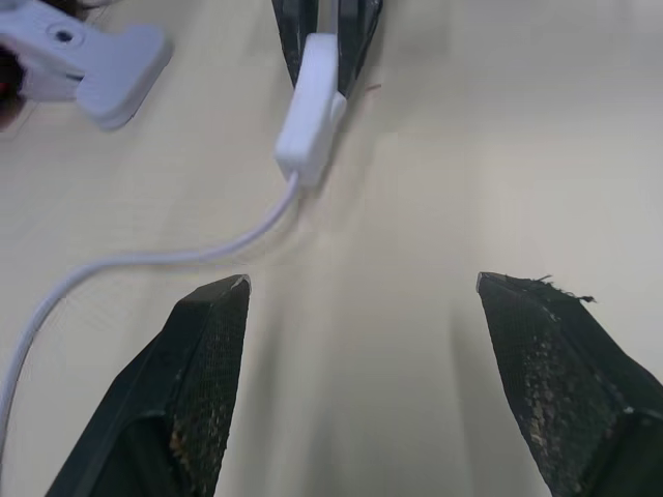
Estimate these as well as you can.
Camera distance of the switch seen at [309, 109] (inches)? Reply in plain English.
In this image, the depth of the switch seen at [309, 109] is roughly 5.9 in.

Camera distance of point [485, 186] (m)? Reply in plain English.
Point [485, 186] sits 0.154 m from the camera.

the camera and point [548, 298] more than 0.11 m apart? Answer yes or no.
no

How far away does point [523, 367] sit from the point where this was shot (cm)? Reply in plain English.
The camera is separated from point [523, 367] by 8.0 cm.

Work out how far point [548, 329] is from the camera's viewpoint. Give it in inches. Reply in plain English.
Point [548, 329] lies at roughly 2.8 in from the camera.

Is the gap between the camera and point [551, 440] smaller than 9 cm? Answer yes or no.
yes

